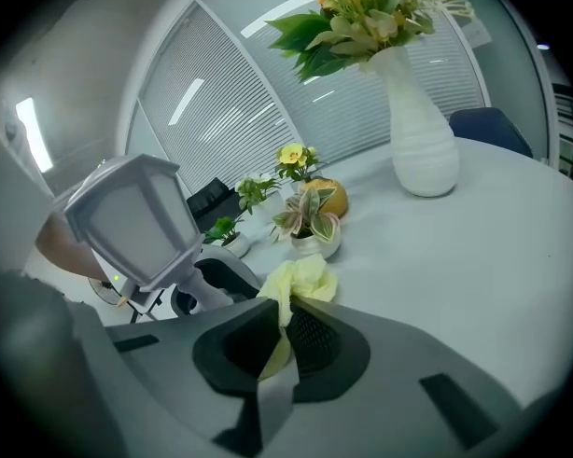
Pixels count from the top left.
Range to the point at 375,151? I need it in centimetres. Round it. Around 50cm
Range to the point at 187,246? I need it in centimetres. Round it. Around 7cm
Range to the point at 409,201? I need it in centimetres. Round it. Around 17cm
